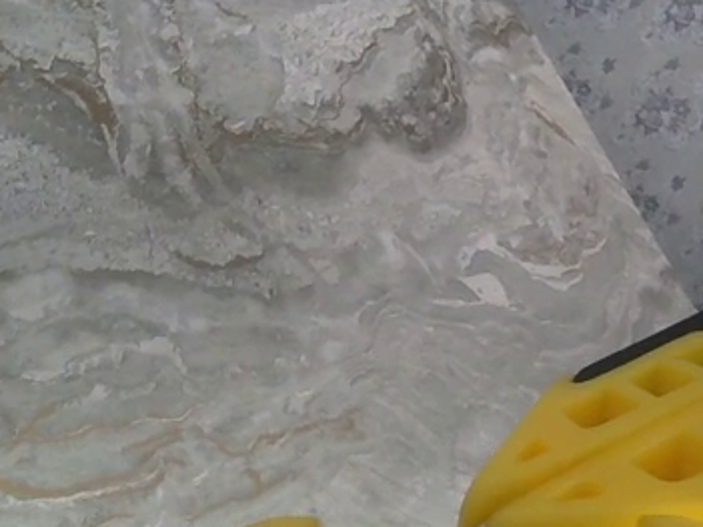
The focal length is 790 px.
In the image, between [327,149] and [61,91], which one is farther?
[327,149]

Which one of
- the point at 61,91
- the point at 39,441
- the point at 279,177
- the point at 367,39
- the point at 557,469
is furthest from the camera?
the point at 367,39

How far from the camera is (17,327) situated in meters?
0.267

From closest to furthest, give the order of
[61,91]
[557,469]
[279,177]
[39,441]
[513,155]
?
[557,469], [39,441], [61,91], [279,177], [513,155]

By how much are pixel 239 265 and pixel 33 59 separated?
0.357 ft

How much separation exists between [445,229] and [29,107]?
21.8cm

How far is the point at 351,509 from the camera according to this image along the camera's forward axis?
0.318 metres

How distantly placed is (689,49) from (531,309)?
0.910 feet

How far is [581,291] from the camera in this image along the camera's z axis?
50.1 cm

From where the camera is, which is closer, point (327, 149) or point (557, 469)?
point (557, 469)

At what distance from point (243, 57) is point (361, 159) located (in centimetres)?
7.7

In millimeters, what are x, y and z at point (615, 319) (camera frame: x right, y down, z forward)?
(180, 38, 516)

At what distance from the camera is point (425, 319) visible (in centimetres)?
39.1

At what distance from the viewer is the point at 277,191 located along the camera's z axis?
0.365 meters

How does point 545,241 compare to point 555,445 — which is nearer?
point 555,445

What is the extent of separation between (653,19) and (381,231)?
13.51 inches

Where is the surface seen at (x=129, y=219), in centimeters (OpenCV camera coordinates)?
(-8.3, -1.7, 31.0)

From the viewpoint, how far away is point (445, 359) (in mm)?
389

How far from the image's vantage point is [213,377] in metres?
0.304

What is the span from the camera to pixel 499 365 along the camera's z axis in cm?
41.5

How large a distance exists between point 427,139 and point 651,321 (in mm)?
227

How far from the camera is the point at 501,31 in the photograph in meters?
0.583

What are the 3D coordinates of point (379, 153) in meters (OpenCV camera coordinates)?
(0.016, -0.059, 0.423)
